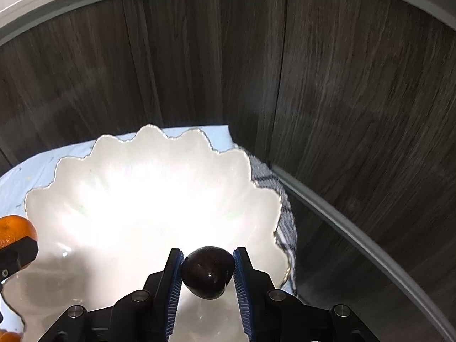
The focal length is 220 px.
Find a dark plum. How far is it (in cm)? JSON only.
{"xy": [207, 270], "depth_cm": 10.2}
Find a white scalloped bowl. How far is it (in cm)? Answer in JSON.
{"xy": [112, 214], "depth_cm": 25.8}
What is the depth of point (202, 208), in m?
0.244
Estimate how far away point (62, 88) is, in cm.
37.5
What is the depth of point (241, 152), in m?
0.214
